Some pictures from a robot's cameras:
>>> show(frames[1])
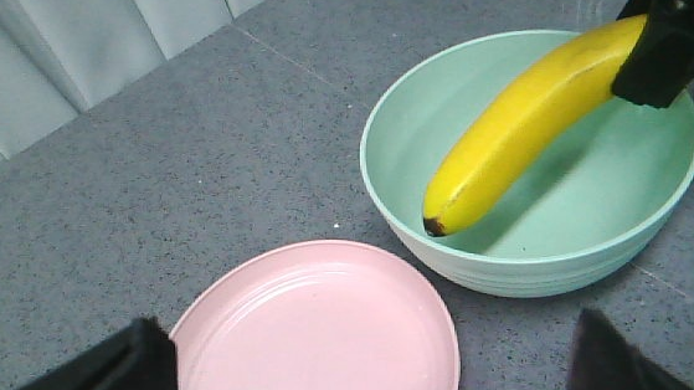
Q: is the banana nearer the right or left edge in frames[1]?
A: right
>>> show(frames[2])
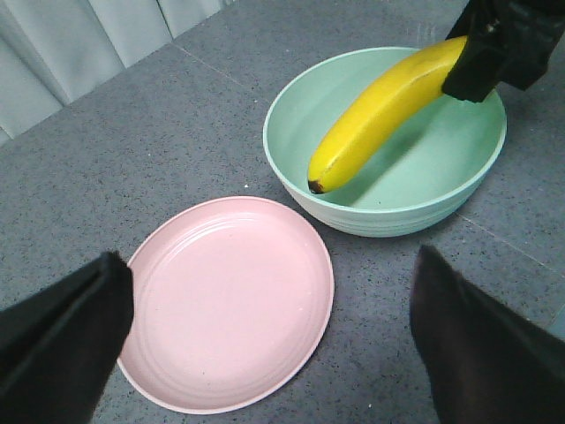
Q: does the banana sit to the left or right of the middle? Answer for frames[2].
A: right
